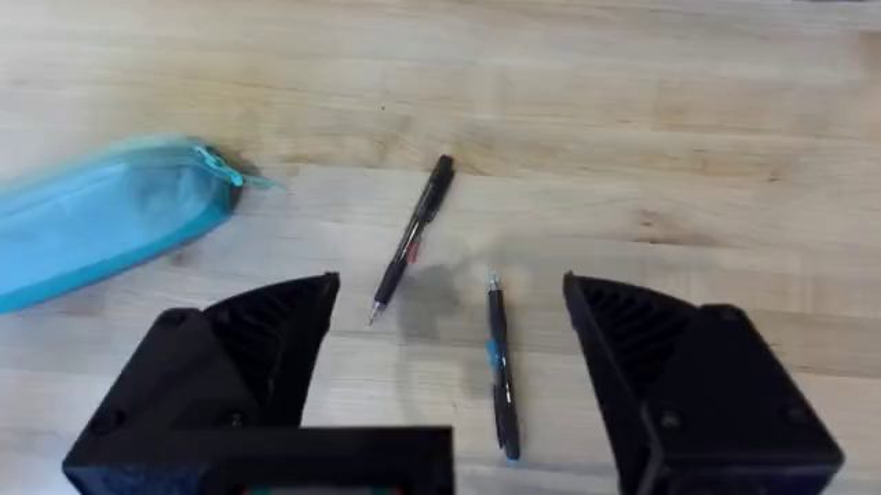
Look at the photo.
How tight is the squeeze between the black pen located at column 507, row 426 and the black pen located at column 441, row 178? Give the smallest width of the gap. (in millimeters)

60

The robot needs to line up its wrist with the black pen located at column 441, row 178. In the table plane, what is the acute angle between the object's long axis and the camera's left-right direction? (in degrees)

64

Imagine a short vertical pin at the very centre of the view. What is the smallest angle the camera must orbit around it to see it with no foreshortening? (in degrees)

85

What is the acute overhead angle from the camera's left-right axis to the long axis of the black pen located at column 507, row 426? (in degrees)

84

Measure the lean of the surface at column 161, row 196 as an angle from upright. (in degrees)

20

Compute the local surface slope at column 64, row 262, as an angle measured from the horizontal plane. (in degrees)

67

